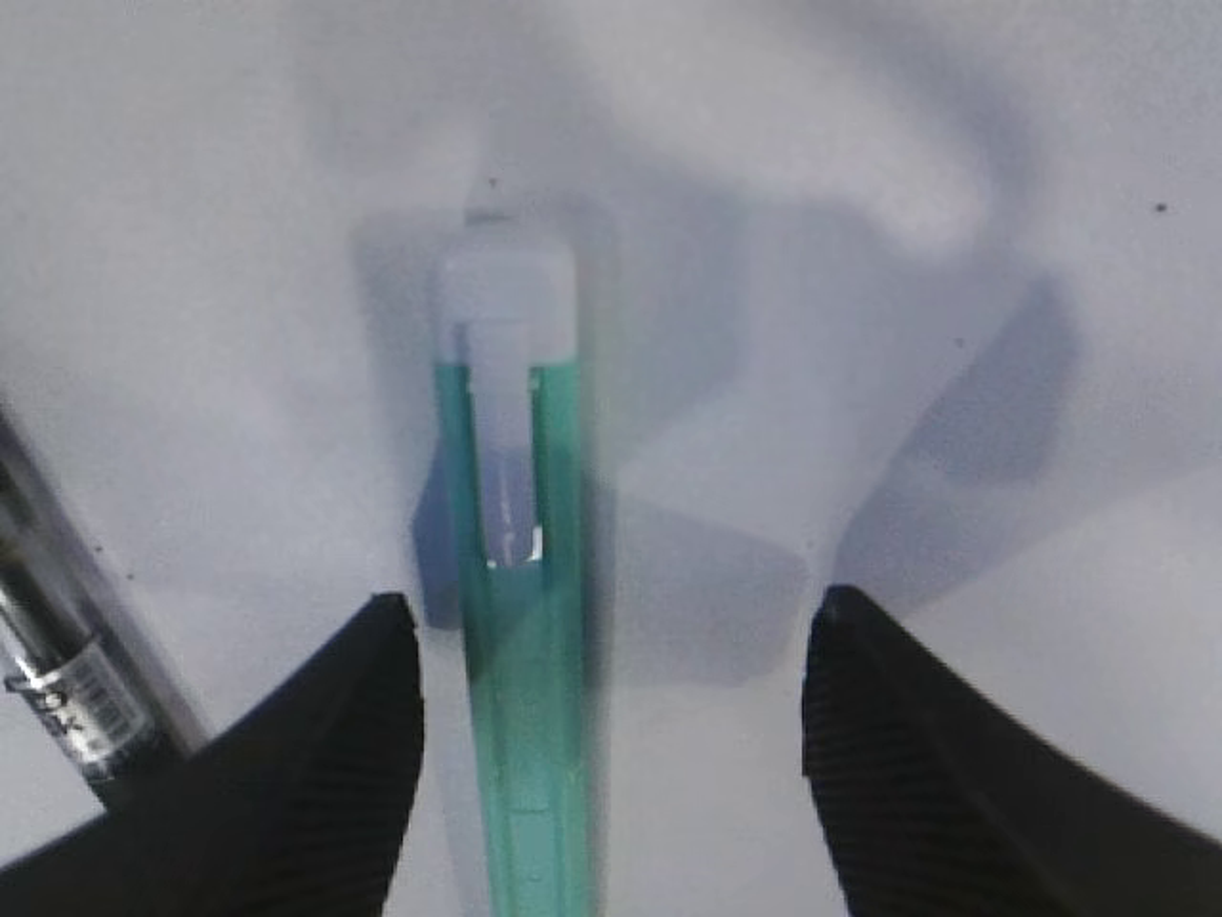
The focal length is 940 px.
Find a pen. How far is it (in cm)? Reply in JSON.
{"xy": [506, 277], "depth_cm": 9.5}
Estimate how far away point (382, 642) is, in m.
0.101
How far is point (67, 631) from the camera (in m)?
0.124
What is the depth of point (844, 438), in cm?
11.2
